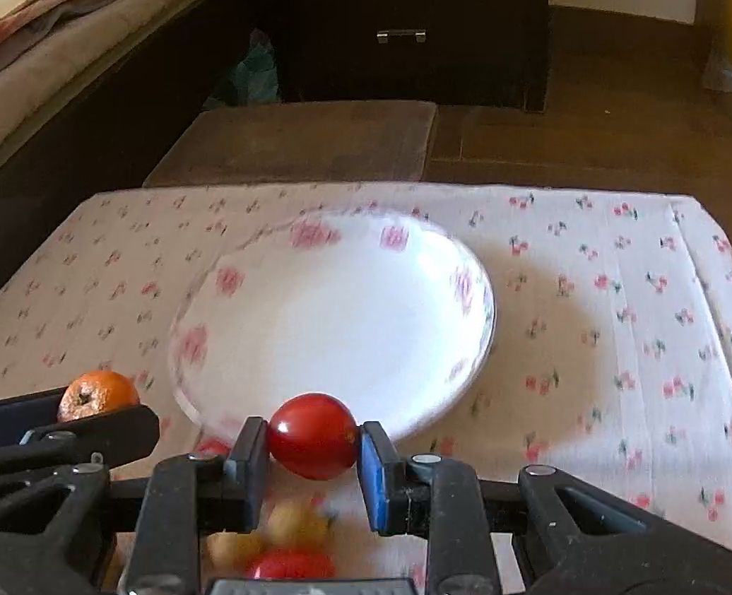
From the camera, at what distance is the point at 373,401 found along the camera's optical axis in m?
0.273

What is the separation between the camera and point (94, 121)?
0.531 meters

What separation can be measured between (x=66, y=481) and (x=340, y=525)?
17.7 centimetres

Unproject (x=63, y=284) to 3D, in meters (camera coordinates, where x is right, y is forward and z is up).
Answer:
(-0.248, 0.385, 0.012)

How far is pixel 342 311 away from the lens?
0.322 meters

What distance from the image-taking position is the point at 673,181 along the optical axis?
2.624 ft

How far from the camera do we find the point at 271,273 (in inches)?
13.52

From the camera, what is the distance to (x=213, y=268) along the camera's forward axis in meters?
0.328

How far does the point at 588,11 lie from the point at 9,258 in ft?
4.306

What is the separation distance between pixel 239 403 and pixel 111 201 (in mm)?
308

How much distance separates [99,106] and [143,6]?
0.182 metres

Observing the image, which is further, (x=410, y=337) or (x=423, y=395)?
(x=410, y=337)

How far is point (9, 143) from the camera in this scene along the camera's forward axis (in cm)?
43.1

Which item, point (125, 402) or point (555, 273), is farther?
point (555, 273)

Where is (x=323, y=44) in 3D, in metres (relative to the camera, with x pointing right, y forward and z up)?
(-0.072, 0.940, 0.493)

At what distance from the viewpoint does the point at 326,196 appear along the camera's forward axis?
0.415 meters

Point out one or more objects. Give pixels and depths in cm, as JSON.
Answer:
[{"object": "empty plate", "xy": [440, 258], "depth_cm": 32.2}, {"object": "tomato", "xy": [314, 436], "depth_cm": 13.1}]

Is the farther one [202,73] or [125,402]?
[202,73]
